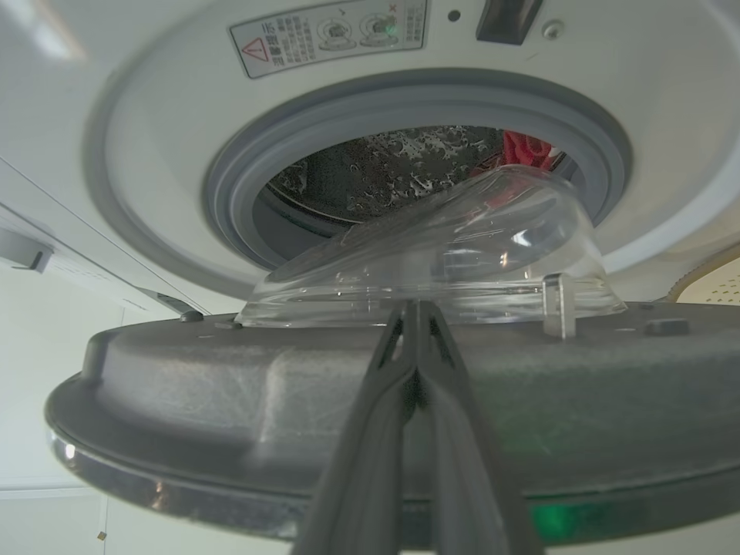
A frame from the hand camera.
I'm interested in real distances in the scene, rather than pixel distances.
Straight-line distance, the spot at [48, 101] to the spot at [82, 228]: 13 centimeters.
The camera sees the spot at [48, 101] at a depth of 17 centimeters.
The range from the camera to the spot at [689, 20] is 13 centimeters.
